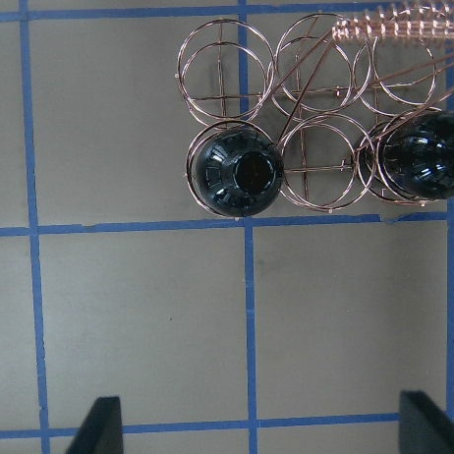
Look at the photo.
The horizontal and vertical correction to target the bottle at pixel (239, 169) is 0.3 cm left and 8.7 cm up.
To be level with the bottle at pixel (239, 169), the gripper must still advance 11.4 cm.
